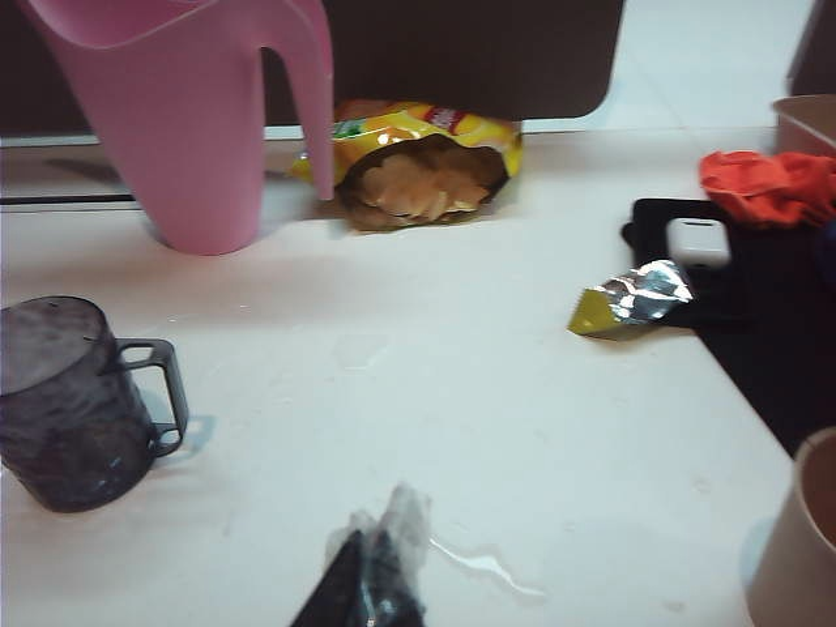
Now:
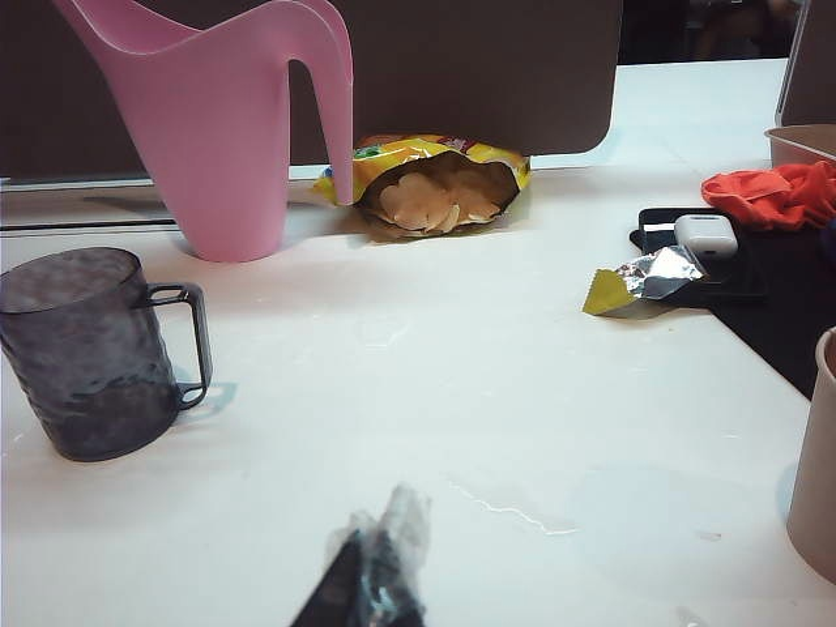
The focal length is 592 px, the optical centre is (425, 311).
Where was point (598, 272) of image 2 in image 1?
[586, 291]
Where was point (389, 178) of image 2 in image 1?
[372, 159]
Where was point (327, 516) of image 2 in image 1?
[308, 585]
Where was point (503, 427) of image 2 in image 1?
[483, 477]
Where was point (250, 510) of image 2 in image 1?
[232, 575]
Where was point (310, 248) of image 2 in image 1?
[289, 238]
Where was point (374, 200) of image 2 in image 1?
[356, 181]
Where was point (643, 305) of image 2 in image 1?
[629, 325]
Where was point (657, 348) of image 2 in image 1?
[641, 379]
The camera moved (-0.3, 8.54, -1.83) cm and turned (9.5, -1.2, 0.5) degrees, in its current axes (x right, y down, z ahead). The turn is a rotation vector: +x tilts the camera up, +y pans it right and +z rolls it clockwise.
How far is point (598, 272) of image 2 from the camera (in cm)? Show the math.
In image 1: (586, 291)
Lens distortion: small
With the camera's turn undone = (586, 291) rotated by (-9.5, 1.2, -0.5) degrees = (601, 388)
Shift in y = 388 − 272 = 116 px
Pixels from centre = 388 − 311 = 77 px
Depth = (focal length × move down − pixels from centre × move ahead) / shift = (592 × 8.54 − 77 × (-1.83)) / 116 = (5055.68 − (-140.91)) / 116 = 5196.59 / 116 = 44.8 cm
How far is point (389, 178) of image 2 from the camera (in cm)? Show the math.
In image 1: (372, 159)
Lens distortion: small
With the camera's turn undone = (372, 159) rotated by (-9.5, 1.2, -0.5) degrees = (385, 261)
Shift in y = 261 − 178 = 83 px
Pixels from centre = 261 − 311 = -50 px
Depth = (focal length × move down − pixels from centre × move ahead) / shift = (592 × 8.54 − (-50) × (-1.83)) / 83 = (5055.68 − 91.5) / 83 = 4964.18 / 83 = 59.8 cm
